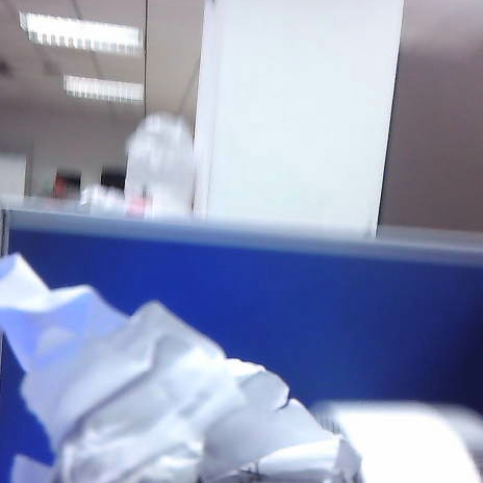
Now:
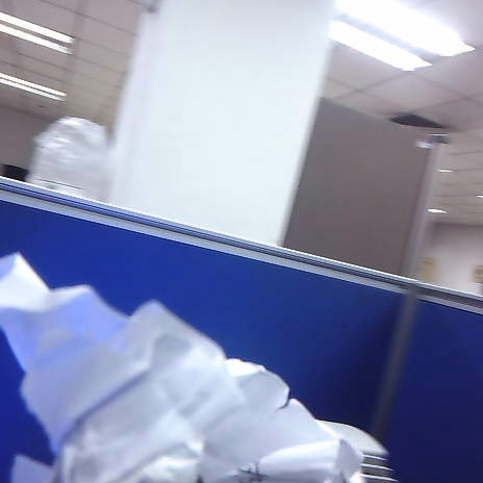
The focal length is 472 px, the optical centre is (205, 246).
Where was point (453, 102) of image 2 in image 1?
out of view
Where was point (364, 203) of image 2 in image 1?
[468, 159]
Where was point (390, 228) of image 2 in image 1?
out of view
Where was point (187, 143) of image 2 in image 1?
[265, 127]
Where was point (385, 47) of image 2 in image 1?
out of view
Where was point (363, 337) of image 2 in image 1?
[469, 319]
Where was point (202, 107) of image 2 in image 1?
[276, 88]
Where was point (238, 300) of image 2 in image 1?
[324, 295]
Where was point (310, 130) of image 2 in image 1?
[396, 90]
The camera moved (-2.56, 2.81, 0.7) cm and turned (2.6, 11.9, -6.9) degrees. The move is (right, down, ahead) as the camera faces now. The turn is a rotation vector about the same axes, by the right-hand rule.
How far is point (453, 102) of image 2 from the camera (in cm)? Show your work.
In image 1: out of view, so can't triangulate
Estimated depth ≈ 338.2 cm
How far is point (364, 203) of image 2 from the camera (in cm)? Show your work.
In image 1: (468, 159)
Lens distortion: small
Corrected for the turn = (468, 159) rotated by (-2.6, -11.9, 6.9) degrees = (357, 211)
Shift in y = 211 - 203 = 8 px, too small to triangulate
Estimated depth ≈ 153.9 cm
